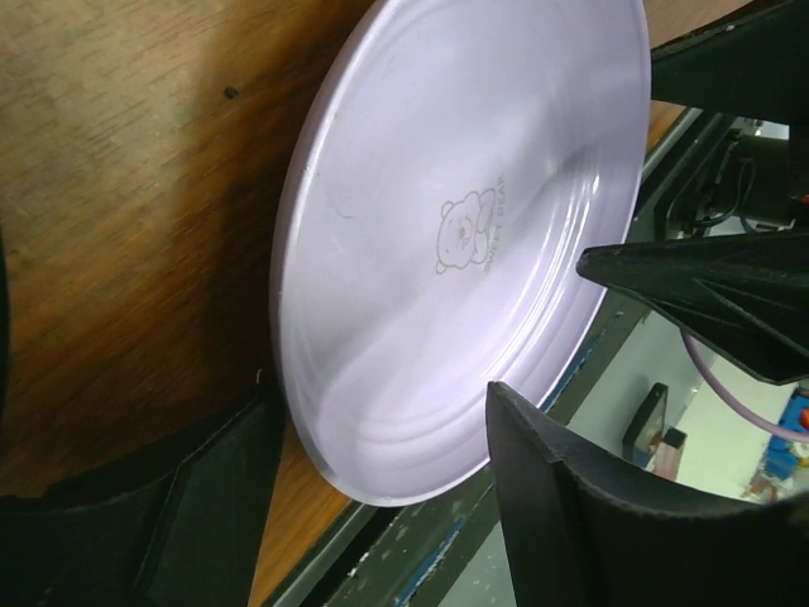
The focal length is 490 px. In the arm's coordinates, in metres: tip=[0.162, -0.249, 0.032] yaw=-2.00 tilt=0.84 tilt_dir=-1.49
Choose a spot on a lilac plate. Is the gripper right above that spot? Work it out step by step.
Lilac plate: pixel (470, 151)
Where the gripper would land: (346, 364)
Offset right in the picture ≈ 0.061 m
Offset up in the picture ≈ 0.060 m
Picture right, in the arm's axes = (cos(yaw), sin(yaw)) = (cos(-2.00), sin(-2.00)) = (-0.416, -0.909)
Picture up, in the arm's axes = (-sin(yaw), cos(yaw)) = (0.909, -0.416)
Move = offset right × picture right + offset up × picture up = 0.061 × (-0.416, -0.909) + 0.060 × (0.909, -0.416) = (0.029, -0.080) m
Goal = tip + move = (0.162, -0.249) + (0.029, -0.080) = (0.191, -0.329) m
Distance to move = √(0.029² + (-0.080)²) = 0.085 m
Lined up (within 0.02 m)? 0.085 ≥ 0.02, so no
